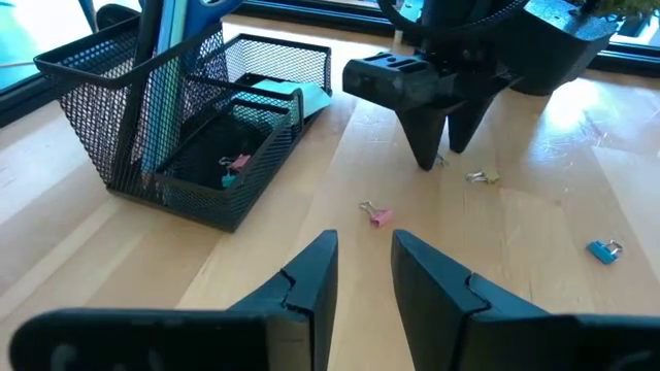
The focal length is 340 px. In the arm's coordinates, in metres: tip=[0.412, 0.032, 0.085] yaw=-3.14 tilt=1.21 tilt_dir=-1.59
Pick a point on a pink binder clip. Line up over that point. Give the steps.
Pink binder clip: pixel (382, 215)
Where the gripper would land: (340, 362)
Gap right in the picture ≈ 0.030 m
Gap up in the picture ≈ 0.100 m
Picture right, in the arm's axes = (cos(yaw), sin(yaw)) = (cos(-3.14), sin(-3.14)) = (-1.000, -0.002)
Picture up, in the arm's axes = (-sin(yaw), cos(yaw)) = (0.002, -1.000)
Move = gap right × picture right + gap up × picture up = 0.030 × (-1.000, -0.002) + 0.100 × (0.002, -1.000) = (-0.030, -0.100) m
New position = tip + move = (0.412, 0.032) + (-0.030, -0.100) = (0.382, -0.068) m
Length of the move = √((-0.030)² + (-0.100)²) = 0.104 m
Lined up to begin with (within 0.02 m)? 0.104 ≥ 0.02, so no
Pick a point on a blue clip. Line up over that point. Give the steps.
Blue clip: pixel (599, 248)
Where the gripper would land: (340, 362)
Gap right in the picture ≈ 0.175 m
Gap up in the picture ≈ 0.073 m
Picture right, in the arm's axes = (cos(yaw), sin(yaw)) = (cos(-3.14), sin(-3.14)) = (-1.000, -0.002)
Picture up, in the arm's axes = (-sin(yaw), cos(yaw)) = (0.002, -1.000)
Move = gap right × picture right + gap up × picture up = 0.175 × (-1.000, -0.002) + 0.073 × (0.002, -1.000) = (-0.175, -0.073) m
New position = tip + move = (0.412, 0.032) + (-0.175, -0.073) = (0.237, -0.041) m
Length of the move = √((-0.175)² + (-0.073)²) = 0.190 m
Lined up to begin with (within 0.02 m)? 0.190 ≥ 0.02, so no
